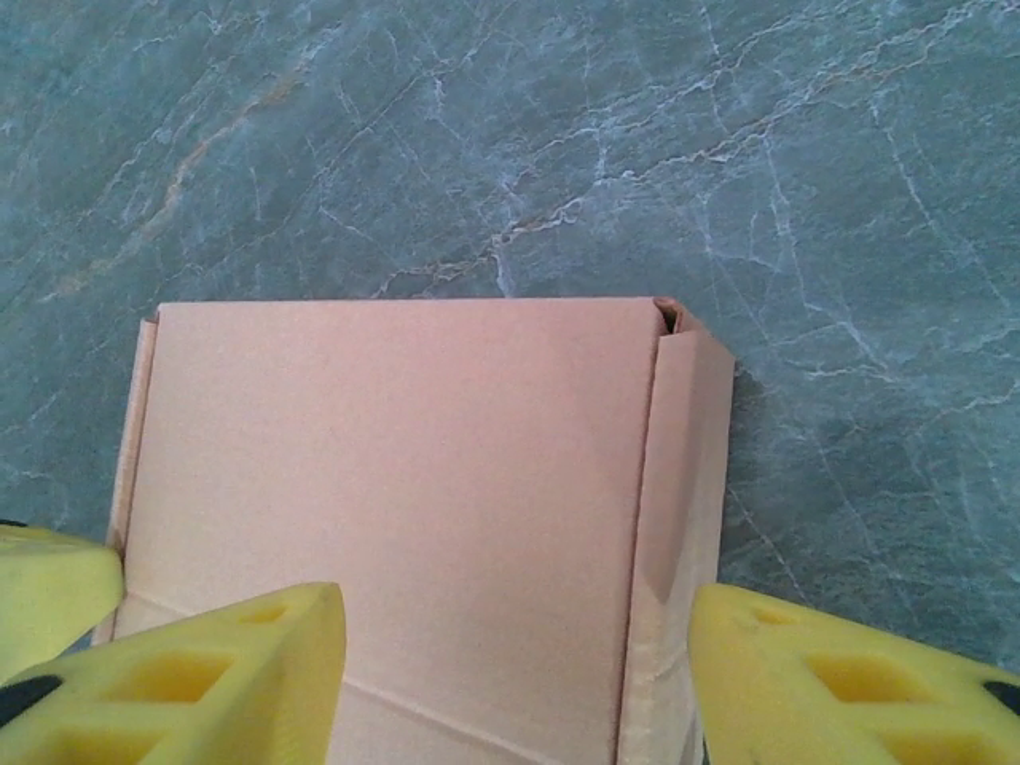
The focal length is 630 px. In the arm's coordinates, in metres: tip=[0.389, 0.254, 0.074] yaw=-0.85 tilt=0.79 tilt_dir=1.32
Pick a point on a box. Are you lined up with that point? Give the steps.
Box: pixel (501, 469)
Going straight down, the gripper lands at: (557, 598)
Gap right in the image ≈ -0.010 m
Gap up in the image ≈ 0.022 m
Image right, in the arm's axes = (cos(yaw), sin(yaw)) = (cos(-0.85), sin(-0.85)) = (0.660, -0.751)
Image up, in the arm's axes = (-sin(yaw), cos(yaw)) = (0.751, 0.660)
Move = gap right × image right + gap up × image up = -0.010 × (0.660, -0.751) + 0.022 × (0.751, 0.660) = (0.010, 0.022) m
Goal = tip + move = (0.389, 0.254) + (0.010, 0.022) = (0.399, 0.276) m
Distance to move = √(0.010² + 0.022²) = 0.024 m
Lined up (within 0.02 m)? 0.024 ≥ 0.02, so no
